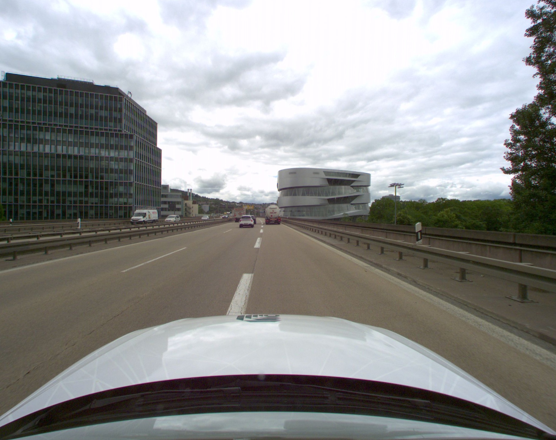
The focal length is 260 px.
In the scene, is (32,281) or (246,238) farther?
(246,238)

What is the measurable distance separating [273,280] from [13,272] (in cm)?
757

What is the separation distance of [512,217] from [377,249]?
8852 millimetres

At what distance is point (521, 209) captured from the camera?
15.0 meters

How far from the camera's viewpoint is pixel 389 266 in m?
7.59

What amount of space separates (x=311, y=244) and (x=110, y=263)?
920cm

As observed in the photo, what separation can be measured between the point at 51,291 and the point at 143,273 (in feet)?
6.82

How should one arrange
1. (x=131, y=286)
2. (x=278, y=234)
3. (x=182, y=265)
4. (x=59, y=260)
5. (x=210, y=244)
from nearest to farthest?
(x=131, y=286) < (x=182, y=265) < (x=59, y=260) < (x=210, y=244) < (x=278, y=234)

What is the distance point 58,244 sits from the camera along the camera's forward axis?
10.1 metres

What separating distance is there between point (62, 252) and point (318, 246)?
11.5 meters

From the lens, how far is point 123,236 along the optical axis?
1684cm

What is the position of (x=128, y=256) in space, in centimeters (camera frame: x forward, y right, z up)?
(988, -593, -143)

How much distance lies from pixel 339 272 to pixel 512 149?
14.7 meters

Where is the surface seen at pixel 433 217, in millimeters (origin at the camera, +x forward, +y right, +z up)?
(71186, 39214, 744)

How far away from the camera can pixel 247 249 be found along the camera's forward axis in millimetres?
12022

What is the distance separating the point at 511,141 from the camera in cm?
1566

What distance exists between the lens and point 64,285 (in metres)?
5.67

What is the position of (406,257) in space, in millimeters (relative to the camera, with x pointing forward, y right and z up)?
(9000, 4118, -1203)

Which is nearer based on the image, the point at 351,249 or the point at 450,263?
the point at 450,263

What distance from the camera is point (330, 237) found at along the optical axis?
17.3 m

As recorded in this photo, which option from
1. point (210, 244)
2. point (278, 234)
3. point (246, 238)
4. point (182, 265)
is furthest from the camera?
point (278, 234)

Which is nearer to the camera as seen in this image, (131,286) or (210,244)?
(131,286)

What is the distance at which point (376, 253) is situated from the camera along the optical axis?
10.1 m
